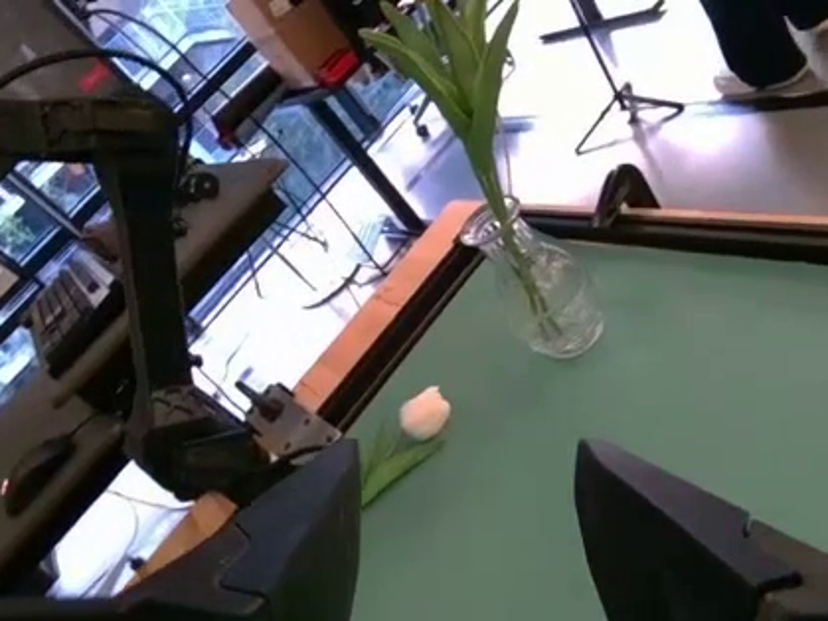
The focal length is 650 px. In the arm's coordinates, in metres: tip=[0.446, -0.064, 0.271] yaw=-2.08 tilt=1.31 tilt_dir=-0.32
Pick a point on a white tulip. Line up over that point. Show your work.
White tulip: pixel (423, 412)
Going straight down, the gripper lands: below the picture
Offset right in the picture ≈ -0.181 m
Offset up in the picture ≈ 0.319 m
Picture right, in the arm's axes = (cos(yaw), sin(yaw)) = (cos(-2.08), sin(-2.08)) = (-0.487, -0.873)
Picture up, in the arm's axes = (-sin(yaw), cos(yaw)) = (0.873, -0.487)
Move = offset right × picture right + offset up × picture up = -0.181 × (-0.487, -0.873) + 0.319 × (0.873, -0.487) = (0.367, 0.003) m
Goal = tip + move = (0.446, -0.064) + (0.367, 0.003) = (0.813, -0.061) m
Length of the move = √(0.367² + 0.003²) = 0.367 m
Lined up before moving (within 0.02 m)? 0.367 ≥ 0.02, so no
